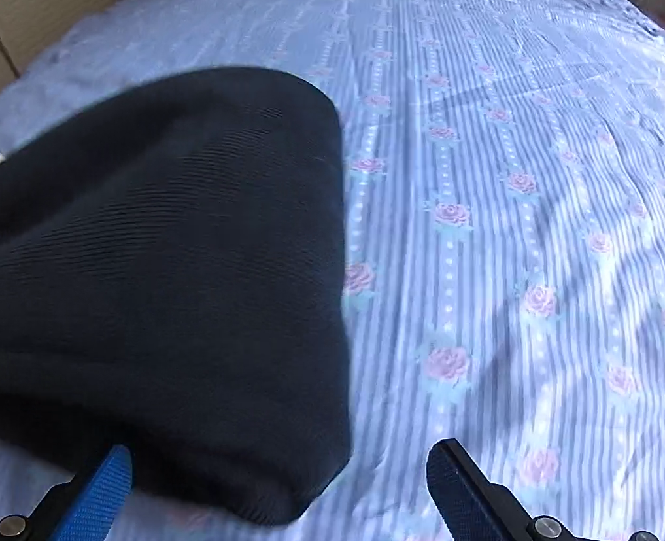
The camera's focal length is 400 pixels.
The distance from the camera to the spot at pixel <48, 265> is 0.119 m.
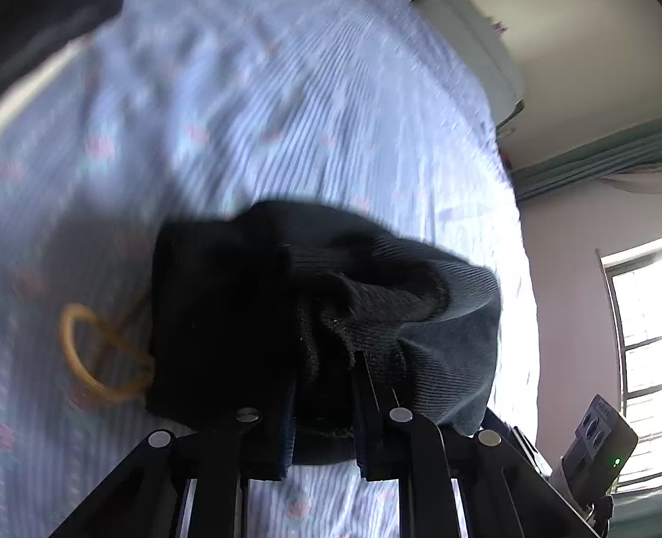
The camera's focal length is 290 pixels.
The distance from the camera to the spot at pixel <145, 334> is 0.129 m.
